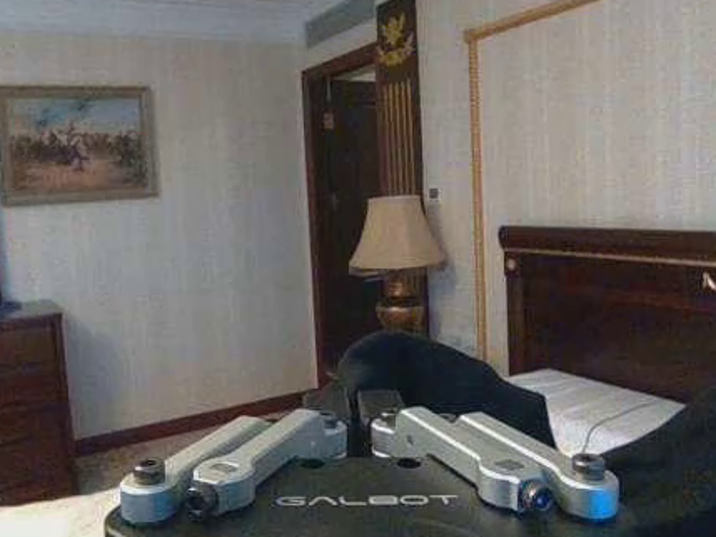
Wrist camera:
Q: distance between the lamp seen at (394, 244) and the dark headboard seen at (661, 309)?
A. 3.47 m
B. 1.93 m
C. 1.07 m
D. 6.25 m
C.
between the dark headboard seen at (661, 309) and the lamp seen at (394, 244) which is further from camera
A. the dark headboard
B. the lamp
B.
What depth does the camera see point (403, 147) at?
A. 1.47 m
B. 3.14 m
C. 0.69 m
B.
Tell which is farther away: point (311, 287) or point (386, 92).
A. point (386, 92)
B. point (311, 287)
B.
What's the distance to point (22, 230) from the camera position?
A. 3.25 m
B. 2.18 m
A.
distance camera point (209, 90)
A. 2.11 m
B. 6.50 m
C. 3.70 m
C.
